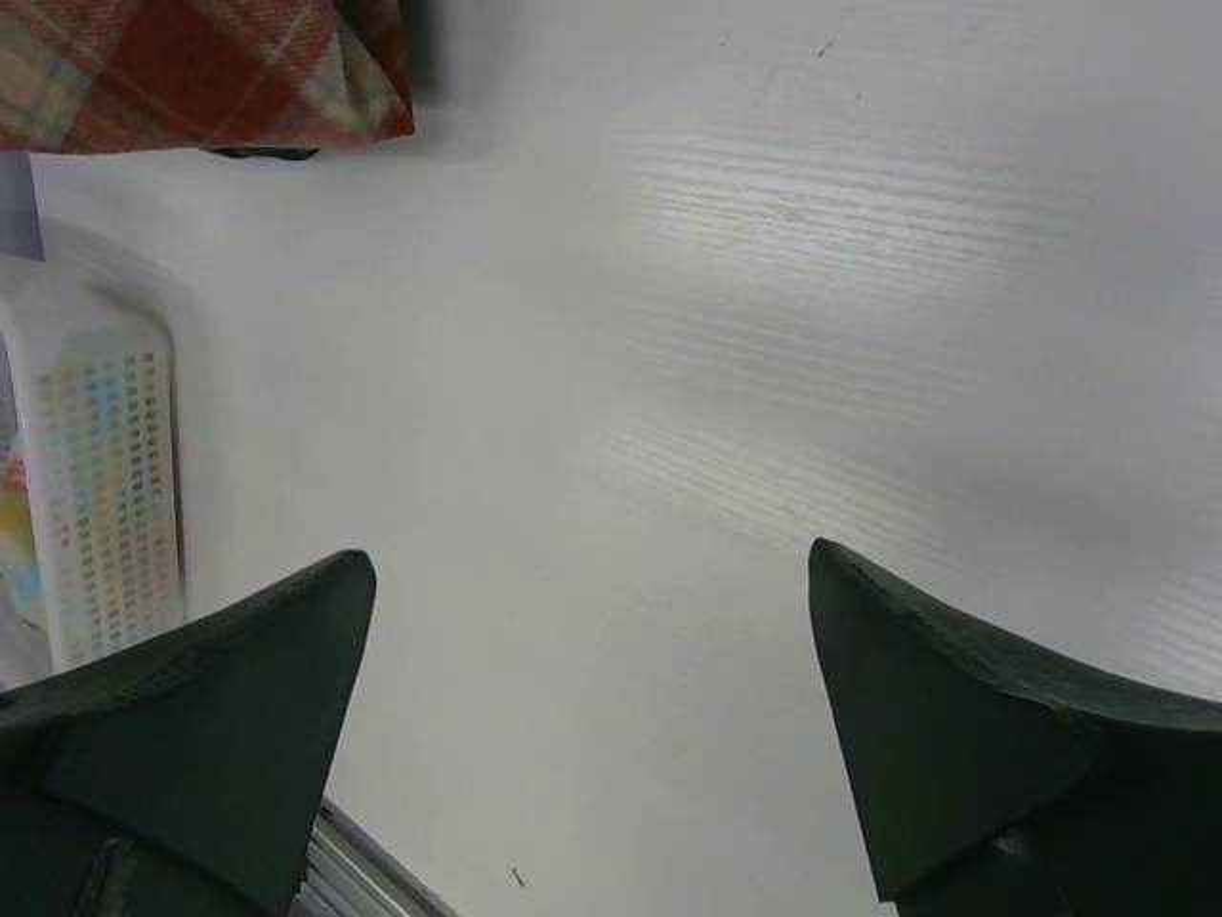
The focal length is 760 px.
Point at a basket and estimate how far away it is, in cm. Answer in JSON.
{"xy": [83, 362], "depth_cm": 47.1}
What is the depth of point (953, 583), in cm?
24.7
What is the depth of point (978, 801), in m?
0.079
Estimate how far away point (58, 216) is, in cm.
59.7
